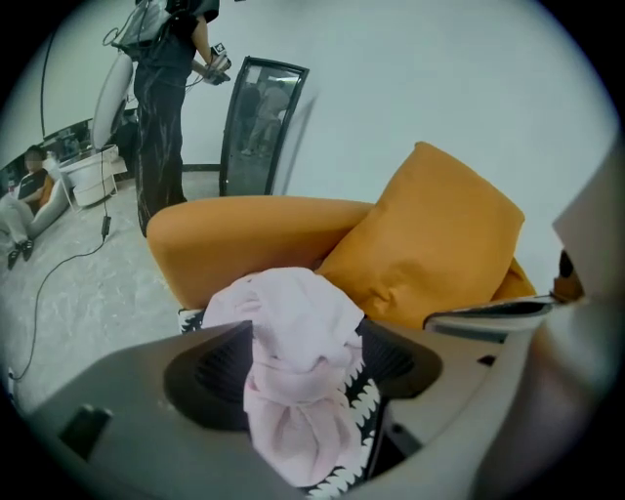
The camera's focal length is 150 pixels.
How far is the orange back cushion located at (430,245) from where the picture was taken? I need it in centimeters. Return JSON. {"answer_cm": 22.1}
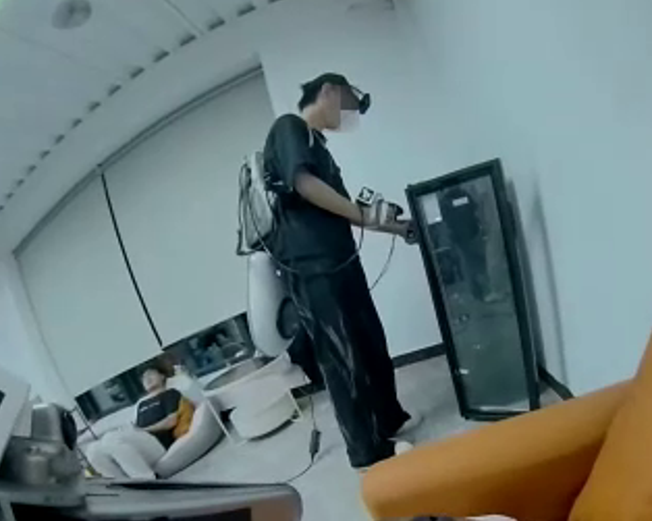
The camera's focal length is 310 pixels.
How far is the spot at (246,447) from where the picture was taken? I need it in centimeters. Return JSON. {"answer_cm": 193.8}
